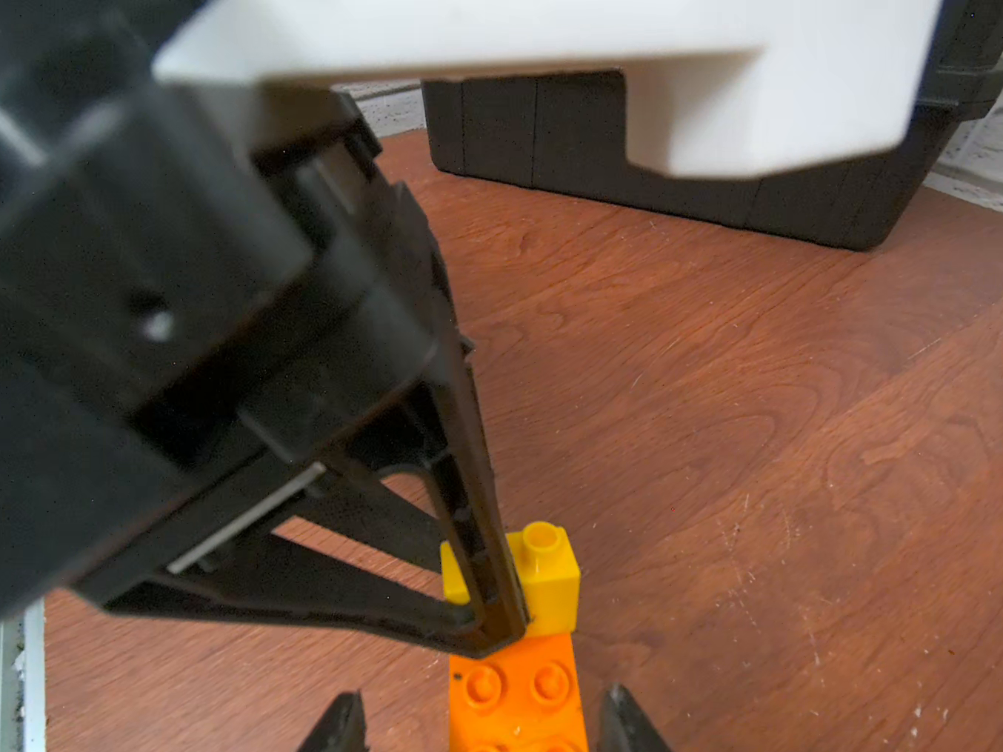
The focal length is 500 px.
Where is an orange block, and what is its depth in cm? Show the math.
Pixel: (516, 705)
Endpoints: (450, 724), (582, 717)
Apparent span = √((582 − 450)² + (724 − 717)²) = 132 px
Real span ≈ 2.9 cm
Depth = focal length × real span / apparent span = 500 × 2.9 / 132 = 11.0 cm
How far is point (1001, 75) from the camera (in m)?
0.30
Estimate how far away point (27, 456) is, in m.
0.05
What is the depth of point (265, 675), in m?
0.18
